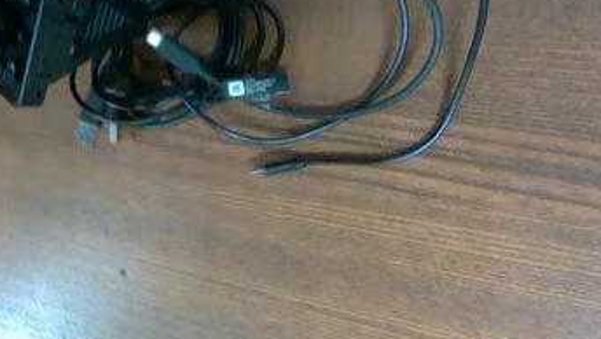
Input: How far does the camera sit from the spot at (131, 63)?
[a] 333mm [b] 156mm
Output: [a] 333mm
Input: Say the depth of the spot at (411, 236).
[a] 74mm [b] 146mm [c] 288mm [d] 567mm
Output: [c] 288mm
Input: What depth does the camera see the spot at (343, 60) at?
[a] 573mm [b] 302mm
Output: [b] 302mm
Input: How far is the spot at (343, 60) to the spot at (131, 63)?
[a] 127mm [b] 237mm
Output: [a] 127mm
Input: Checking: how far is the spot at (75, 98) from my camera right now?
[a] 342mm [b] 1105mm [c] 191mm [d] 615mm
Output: [a] 342mm
